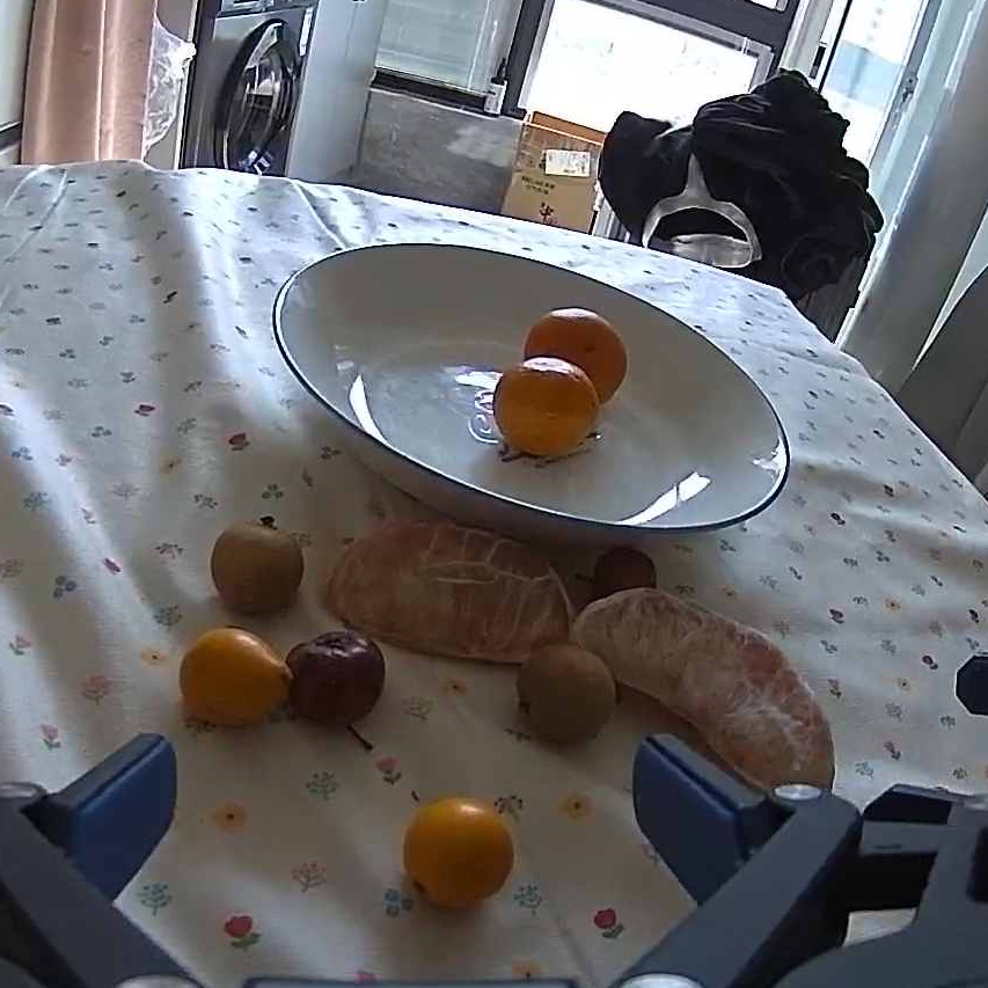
Shifting the dark reddish fruit at column 338, row 671 which way, right or left in the camera view, would widen the horizontal gap between it and the little orange fruit at column 544, row 399? left
To bring the dark reddish fruit at column 338, row 671 toward the little orange fruit at column 544, row 399, should the gripper drag it rightward in the image? yes
If the dark reddish fruit at column 338, row 671 were picked up and set down right beside the little orange fruit at column 544, row 399, would it have moved mostly toward the camera or away from the camera? away from the camera
